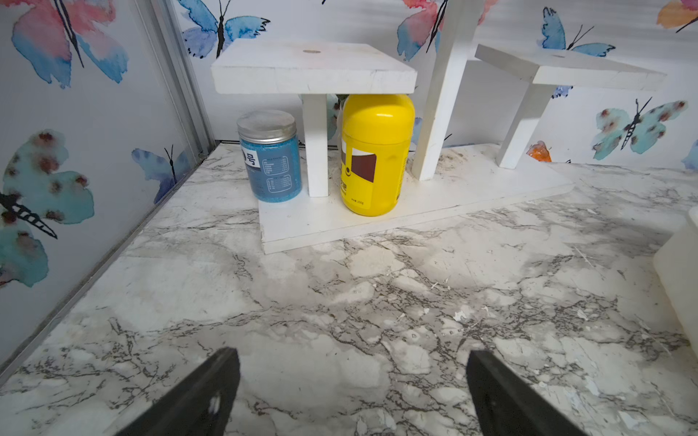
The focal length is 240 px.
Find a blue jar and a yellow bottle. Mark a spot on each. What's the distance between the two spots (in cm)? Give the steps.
Blue jar: pixel (265, 128), depth ≈ 25.0 cm
Yellow bottle: pixel (379, 117), depth ≈ 21.5 cm
Gap across the image ≈ 11.3 cm
Depth gap = 25.0 - 21.5 = 3.5 cm
Distance = √(gap across the image² + depth gap²) = √(11.3² + 3.5²) = 11.8 cm
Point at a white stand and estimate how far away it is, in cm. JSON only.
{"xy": [549, 68], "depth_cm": 24.9}
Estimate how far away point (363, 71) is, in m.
0.180
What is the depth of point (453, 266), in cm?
25.9
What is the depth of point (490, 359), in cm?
8.5
